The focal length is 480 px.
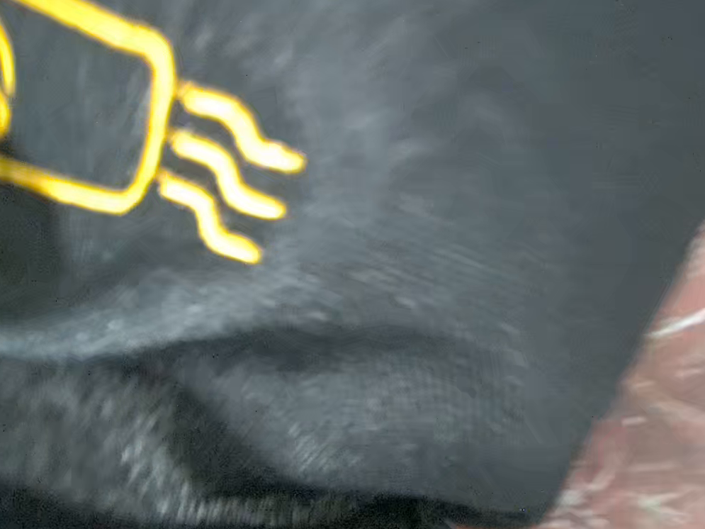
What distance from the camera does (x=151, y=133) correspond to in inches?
4.64

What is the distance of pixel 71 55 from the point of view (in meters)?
0.127

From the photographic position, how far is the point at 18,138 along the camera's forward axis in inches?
5.14

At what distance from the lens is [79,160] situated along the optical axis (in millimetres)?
124

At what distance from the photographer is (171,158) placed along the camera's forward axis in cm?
11.5

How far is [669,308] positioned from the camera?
0.349 feet

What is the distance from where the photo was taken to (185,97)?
11.5 cm

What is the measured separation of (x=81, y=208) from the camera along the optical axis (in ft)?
0.401
